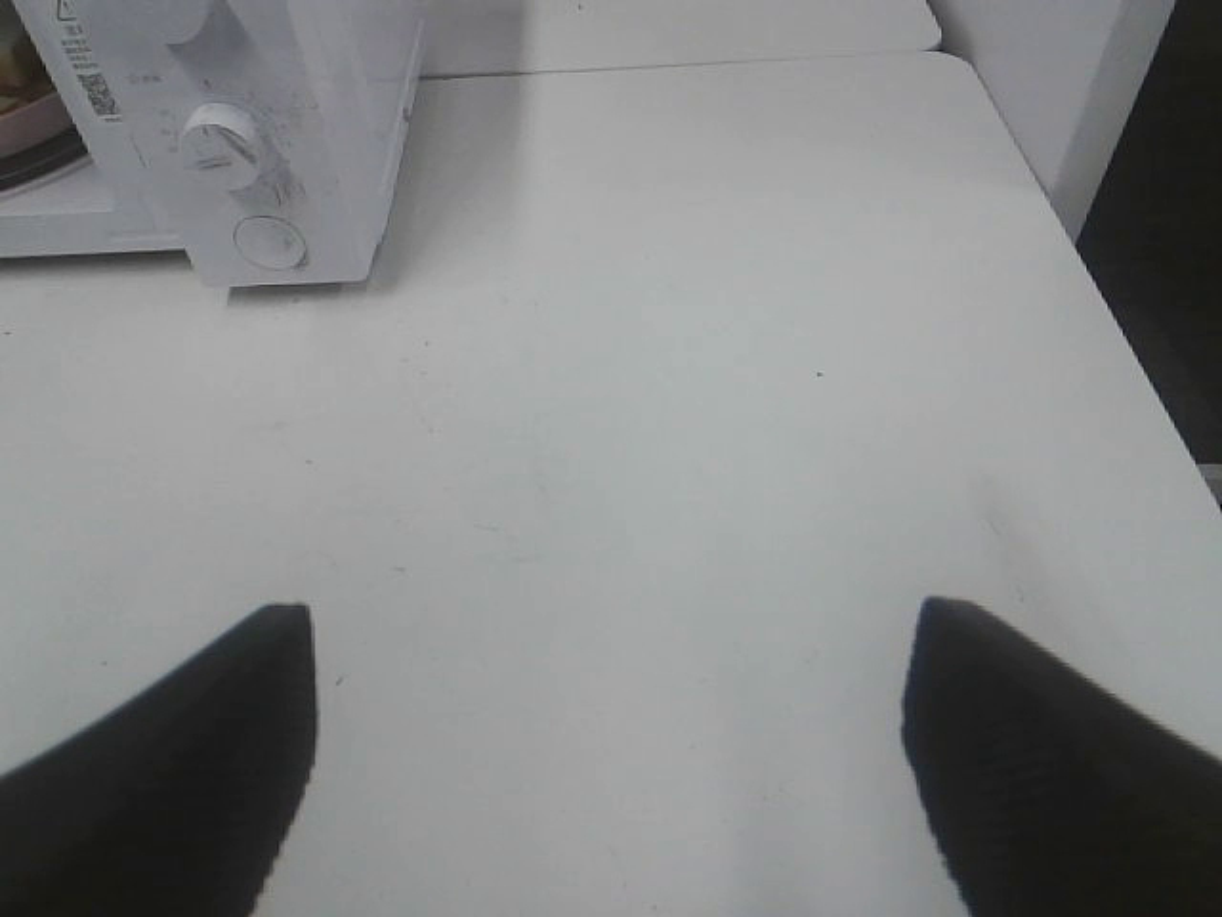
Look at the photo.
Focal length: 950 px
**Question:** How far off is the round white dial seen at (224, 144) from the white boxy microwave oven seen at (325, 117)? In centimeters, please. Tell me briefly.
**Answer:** 4.8 centimeters

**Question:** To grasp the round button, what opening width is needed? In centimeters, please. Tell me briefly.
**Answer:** 3.6 centimeters

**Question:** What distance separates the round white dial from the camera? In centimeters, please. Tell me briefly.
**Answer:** It's 44.2 centimeters away.

